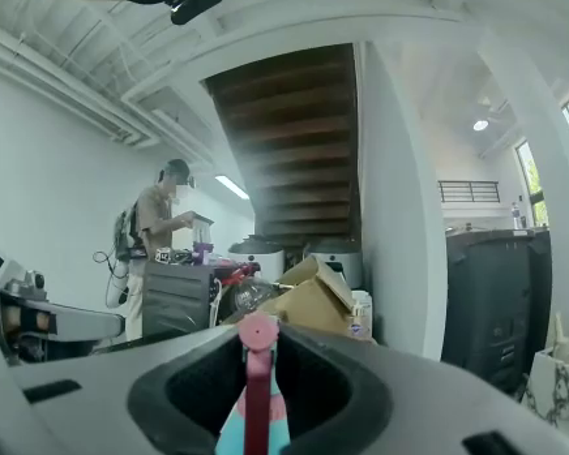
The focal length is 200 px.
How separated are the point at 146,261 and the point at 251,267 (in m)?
0.644

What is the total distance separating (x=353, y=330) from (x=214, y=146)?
2525 mm

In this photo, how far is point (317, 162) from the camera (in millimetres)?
2002

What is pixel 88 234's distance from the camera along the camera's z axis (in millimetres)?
1478

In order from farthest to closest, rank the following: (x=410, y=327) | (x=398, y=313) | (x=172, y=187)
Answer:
(x=172, y=187)
(x=398, y=313)
(x=410, y=327)

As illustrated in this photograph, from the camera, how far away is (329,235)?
257.1 centimetres

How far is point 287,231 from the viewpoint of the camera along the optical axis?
2.675 metres

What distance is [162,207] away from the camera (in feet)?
3.865

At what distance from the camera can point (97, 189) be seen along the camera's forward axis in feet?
5.164

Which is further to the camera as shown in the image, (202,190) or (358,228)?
(202,190)

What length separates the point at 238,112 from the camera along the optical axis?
5.448 ft

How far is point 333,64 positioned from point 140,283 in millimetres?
2100

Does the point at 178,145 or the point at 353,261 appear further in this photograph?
the point at 178,145

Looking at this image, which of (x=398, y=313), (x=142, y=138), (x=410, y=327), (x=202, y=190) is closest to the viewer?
(x=410, y=327)

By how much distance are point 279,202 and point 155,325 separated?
183.6 centimetres

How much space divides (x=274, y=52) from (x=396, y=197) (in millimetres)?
1303

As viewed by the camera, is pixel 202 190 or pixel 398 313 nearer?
pixel 398 313

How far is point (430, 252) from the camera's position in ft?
2.458

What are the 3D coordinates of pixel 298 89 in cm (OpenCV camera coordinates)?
(14.1, -121.2, 153.2)

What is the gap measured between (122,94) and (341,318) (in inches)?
103.87

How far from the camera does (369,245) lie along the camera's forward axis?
204.2 centimetres

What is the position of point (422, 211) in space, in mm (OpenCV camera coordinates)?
(620, -70, 803)

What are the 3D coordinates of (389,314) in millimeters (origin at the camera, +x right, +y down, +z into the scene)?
(726, 591, 1217)
